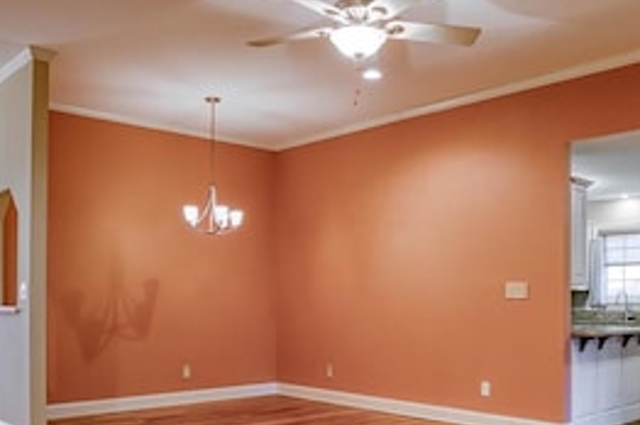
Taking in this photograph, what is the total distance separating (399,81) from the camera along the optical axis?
6143 millimetres

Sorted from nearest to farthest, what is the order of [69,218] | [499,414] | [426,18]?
[426,18], [499,414], [69,218]

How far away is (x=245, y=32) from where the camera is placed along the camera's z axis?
16.5 feet

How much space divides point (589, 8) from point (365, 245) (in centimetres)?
357

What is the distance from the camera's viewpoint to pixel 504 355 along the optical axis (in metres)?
5.96

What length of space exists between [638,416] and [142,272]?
517 cm

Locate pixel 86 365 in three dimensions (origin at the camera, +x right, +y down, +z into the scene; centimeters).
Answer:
(-228, 153, 696)

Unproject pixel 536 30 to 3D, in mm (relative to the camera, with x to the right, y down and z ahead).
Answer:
(1470, -1206, 4870)

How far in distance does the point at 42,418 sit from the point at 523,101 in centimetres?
462

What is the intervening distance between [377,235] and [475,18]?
3044mm

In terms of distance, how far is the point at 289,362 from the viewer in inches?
324

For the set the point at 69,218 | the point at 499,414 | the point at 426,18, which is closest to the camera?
the point at 426,18

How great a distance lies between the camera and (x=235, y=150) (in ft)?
27.6

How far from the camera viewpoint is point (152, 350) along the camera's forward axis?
7.41 meters

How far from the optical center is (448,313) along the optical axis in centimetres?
649

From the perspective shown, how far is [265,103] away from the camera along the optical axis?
270 inches

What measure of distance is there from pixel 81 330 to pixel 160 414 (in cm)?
112

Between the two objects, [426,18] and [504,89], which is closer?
[426,18]

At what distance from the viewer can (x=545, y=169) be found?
5813 mm

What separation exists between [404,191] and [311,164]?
1505 mm

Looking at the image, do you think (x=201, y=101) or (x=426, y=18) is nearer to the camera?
(x=426, y=18)

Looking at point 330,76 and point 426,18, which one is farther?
point 330,76

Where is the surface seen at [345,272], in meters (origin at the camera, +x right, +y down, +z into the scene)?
(0.29, 0.67, 7.63)
